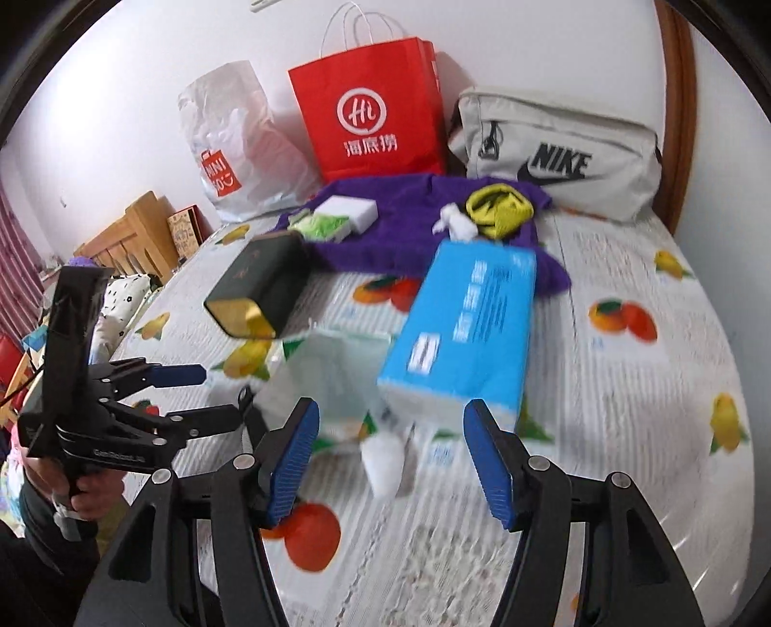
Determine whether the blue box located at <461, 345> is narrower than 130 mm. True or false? true
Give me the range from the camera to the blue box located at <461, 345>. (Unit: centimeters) 17.9 cm
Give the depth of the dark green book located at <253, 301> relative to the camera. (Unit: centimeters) 25.7 cm
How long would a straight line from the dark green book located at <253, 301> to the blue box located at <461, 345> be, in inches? 7.6 in
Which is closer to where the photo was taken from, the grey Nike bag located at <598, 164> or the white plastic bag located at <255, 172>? the grey Nike bag
